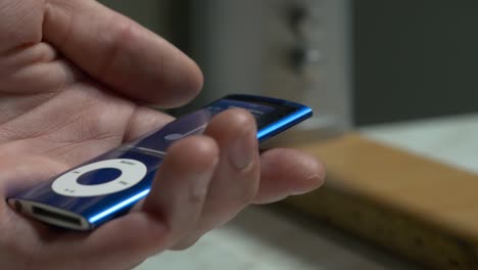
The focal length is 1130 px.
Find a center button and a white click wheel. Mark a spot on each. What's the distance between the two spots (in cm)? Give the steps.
Center button: at (99, 176), depth ≈ 31.1 cm
White click wheel: at (102, 178), depth ≈ 31.0 cm
Difference across the image ≈ 0.1 cm
Depth difference = 31.1 − 31.0 = 0.1 cm
Total distance = √(difference across the image² + depth difference²) = √(0.1² + 0.1²) = 0.1 cm
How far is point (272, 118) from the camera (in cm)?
33.2
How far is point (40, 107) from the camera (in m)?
0.374
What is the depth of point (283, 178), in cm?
31.2
